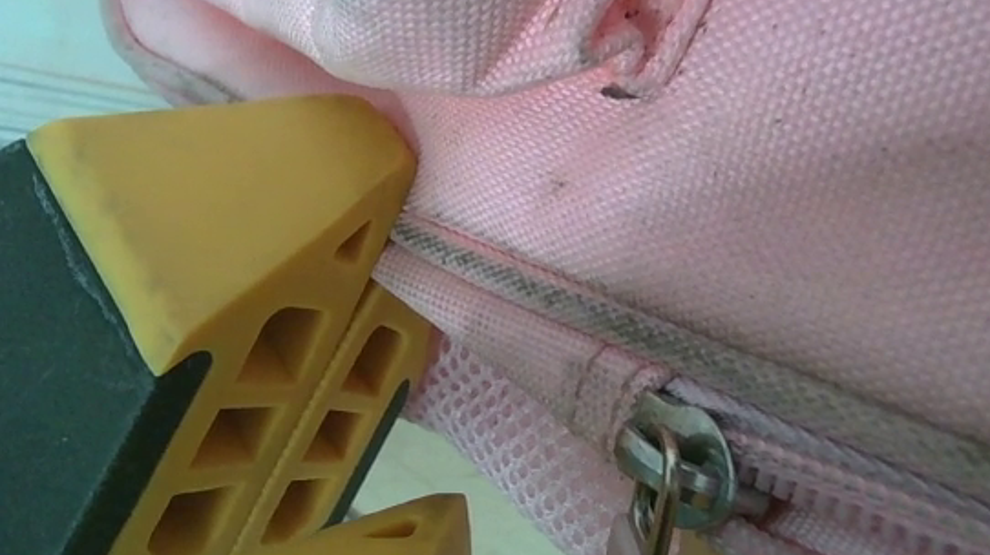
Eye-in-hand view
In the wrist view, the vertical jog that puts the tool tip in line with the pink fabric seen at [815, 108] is 2 inches up.
